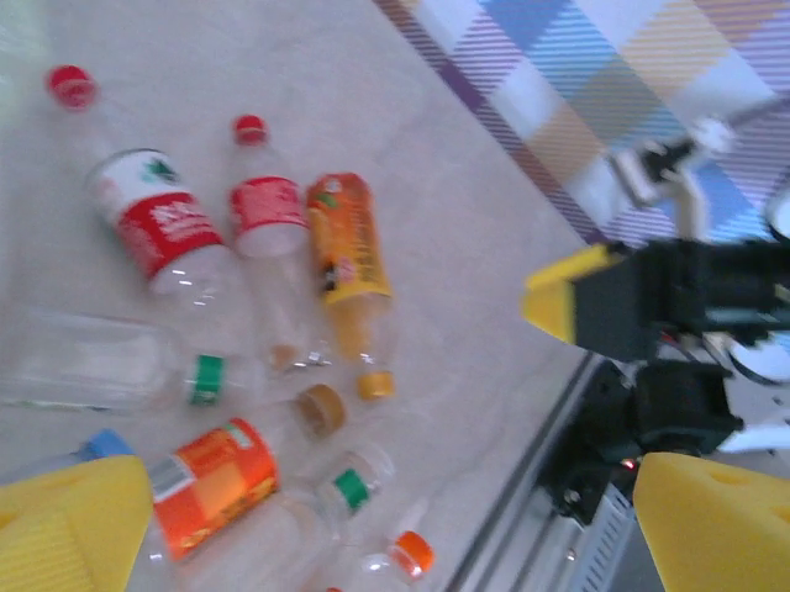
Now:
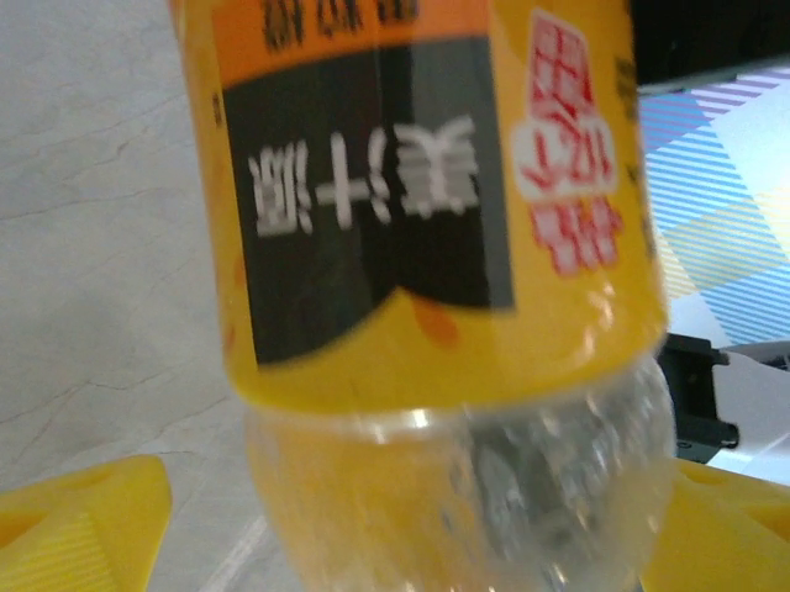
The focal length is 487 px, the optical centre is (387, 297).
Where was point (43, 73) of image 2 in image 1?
hidden
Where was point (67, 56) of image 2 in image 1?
hidden
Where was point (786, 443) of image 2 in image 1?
[766, 419]
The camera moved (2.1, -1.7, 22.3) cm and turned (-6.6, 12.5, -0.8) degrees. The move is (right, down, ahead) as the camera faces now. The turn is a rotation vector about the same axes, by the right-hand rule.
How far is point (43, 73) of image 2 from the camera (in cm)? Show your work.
In image 1: hidden, so can't triangulate
Depth by eye ≈ 23.9 cm
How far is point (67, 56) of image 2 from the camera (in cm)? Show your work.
In image 1: hidden, so can't triangulate
Depth by eye ≈ 24.9 cm
